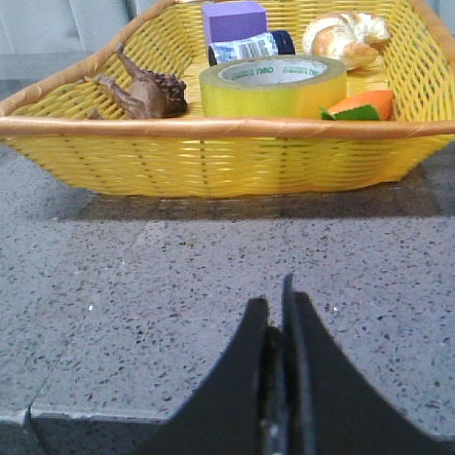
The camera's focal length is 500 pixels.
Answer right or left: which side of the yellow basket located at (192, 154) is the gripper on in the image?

Right

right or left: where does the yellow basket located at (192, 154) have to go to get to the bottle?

Right

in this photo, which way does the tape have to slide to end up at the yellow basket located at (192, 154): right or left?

Left

